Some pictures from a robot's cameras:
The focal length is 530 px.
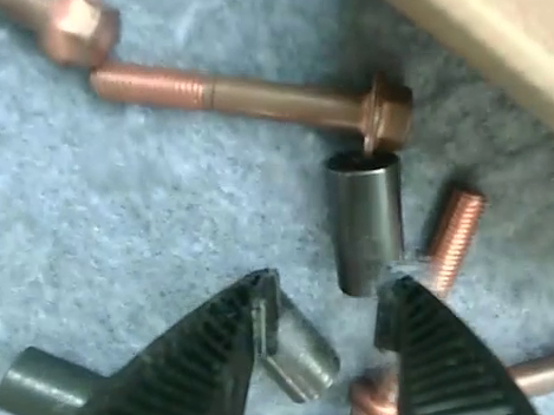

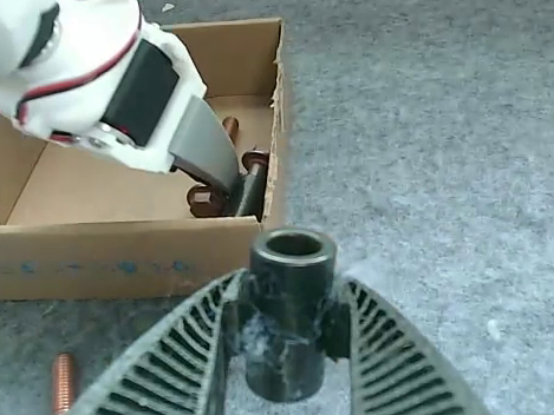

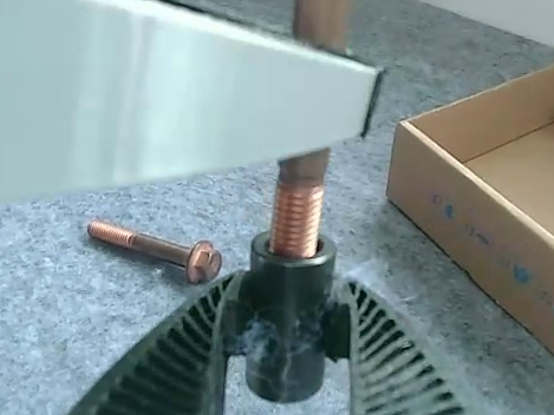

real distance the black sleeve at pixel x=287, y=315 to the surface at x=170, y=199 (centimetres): 21.2
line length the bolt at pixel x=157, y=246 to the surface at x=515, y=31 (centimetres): 37.6
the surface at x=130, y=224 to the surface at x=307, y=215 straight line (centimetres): 20.9
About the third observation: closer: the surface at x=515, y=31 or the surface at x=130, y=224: surface at x=130, y=224
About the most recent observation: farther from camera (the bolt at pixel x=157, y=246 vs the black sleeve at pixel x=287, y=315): bolt
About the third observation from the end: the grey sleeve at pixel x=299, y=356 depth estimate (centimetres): 15.3
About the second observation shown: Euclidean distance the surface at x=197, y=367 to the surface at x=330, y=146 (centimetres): 22.7
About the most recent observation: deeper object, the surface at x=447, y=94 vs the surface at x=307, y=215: surface at x=447, y=94
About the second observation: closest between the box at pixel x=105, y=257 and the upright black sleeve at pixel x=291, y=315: upright black sleeve
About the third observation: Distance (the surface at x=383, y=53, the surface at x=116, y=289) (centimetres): 29.6
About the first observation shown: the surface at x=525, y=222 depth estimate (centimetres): 13.9
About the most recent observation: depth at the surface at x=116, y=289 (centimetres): 26.5
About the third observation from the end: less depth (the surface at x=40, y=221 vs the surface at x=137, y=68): surface at x=137, y=68
